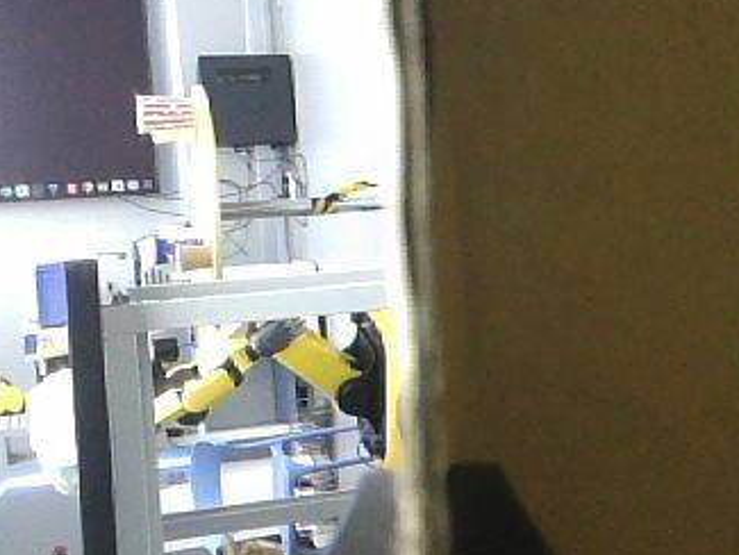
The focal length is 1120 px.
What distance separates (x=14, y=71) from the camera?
639.1 cm

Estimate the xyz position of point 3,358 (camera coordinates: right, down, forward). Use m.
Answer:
(-2.077, 0.458, 6.549)

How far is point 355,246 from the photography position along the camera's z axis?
5255 mm

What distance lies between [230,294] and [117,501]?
1.250 ft

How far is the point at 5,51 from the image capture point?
20.901ft

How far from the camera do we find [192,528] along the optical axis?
2.756 metres

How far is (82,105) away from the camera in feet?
21.312

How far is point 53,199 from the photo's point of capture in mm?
6527

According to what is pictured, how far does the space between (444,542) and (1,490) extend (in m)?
6.969

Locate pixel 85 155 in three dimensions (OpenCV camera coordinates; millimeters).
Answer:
(-1620, -699, 6518)

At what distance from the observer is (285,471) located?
213.67 inches

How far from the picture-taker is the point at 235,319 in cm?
193.6

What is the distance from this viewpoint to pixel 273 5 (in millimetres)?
6834

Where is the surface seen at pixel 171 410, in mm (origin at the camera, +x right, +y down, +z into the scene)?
(-738, 498, 4268)

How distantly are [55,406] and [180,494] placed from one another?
10.674 feet
